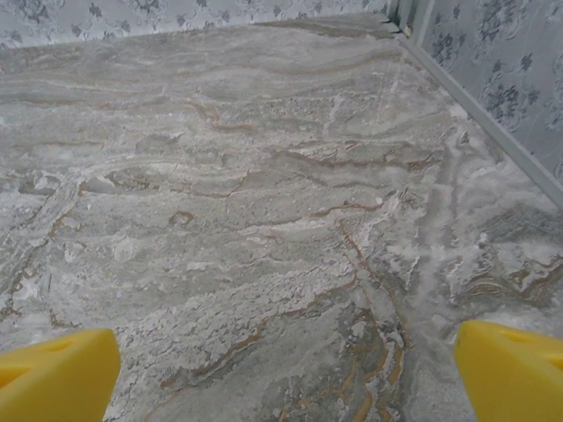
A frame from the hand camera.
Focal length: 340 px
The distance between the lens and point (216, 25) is 41 cm.
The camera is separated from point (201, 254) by 19 cm.
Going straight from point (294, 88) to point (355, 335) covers 22 cm.
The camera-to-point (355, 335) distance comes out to 17 cm.
